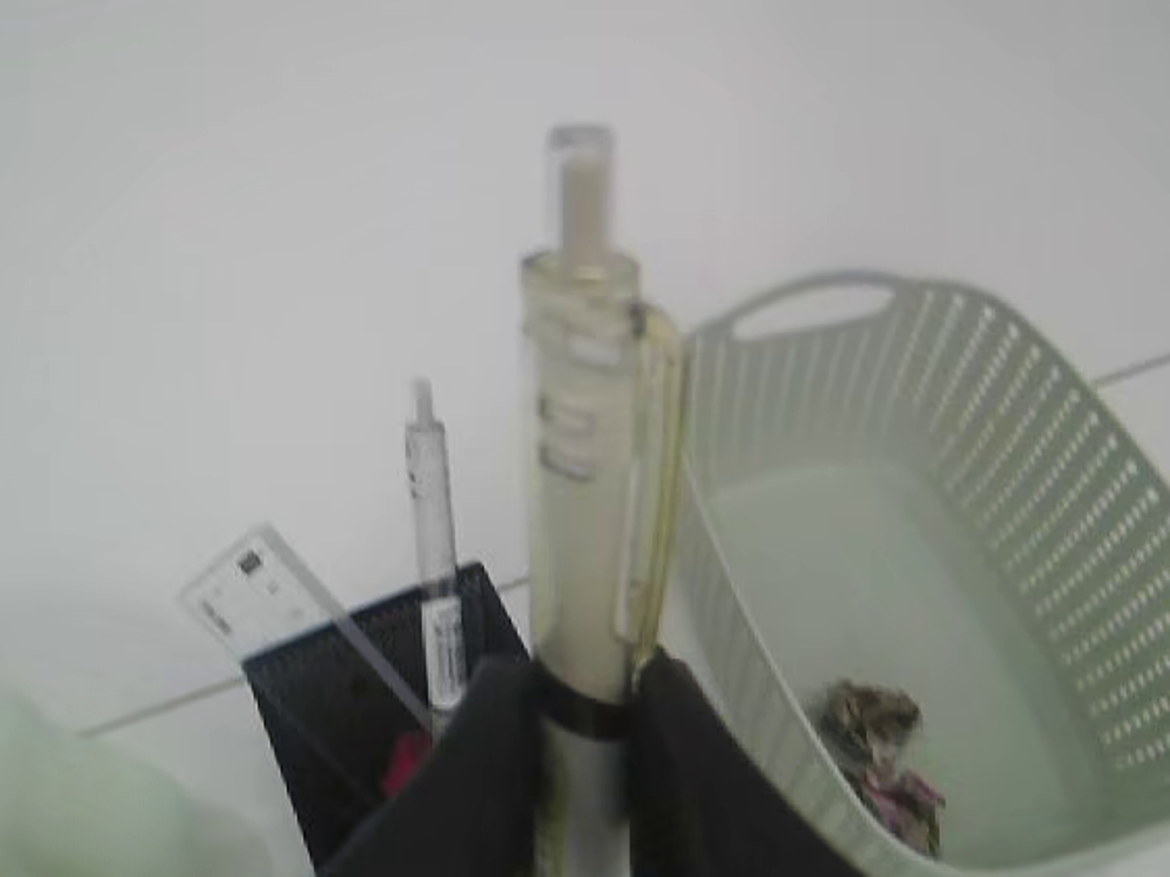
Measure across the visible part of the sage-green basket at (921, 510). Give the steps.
True span: about 17.1 cm
Opposite edges: (705, 656), (1165, 487)
Span in the image = sqrt((1165 - 705)^2 + (656 - 487)^2) = 490 px
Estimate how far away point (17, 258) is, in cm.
51.7
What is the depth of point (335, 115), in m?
0.595
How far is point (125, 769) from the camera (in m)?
0.322
